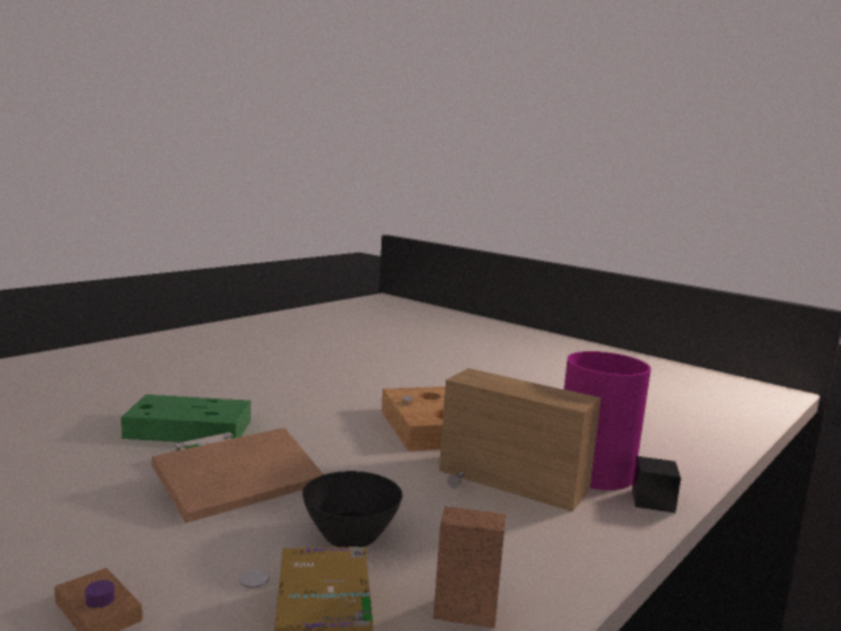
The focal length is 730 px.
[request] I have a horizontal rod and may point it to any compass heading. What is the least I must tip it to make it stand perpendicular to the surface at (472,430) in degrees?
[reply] 0
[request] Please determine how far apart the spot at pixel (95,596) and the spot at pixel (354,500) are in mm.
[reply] 247
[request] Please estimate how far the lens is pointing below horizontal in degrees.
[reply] 13
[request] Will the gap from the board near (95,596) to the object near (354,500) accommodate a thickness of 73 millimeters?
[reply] Yes
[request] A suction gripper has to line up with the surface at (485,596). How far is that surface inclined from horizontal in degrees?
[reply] 90
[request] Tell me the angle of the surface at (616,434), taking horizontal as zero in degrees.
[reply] 90
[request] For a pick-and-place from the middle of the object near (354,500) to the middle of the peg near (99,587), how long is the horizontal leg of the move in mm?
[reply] 219
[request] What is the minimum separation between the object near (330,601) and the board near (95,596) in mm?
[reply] 99
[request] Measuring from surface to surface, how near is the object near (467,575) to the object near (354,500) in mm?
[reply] 74
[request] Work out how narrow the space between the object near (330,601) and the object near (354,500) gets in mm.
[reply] 35
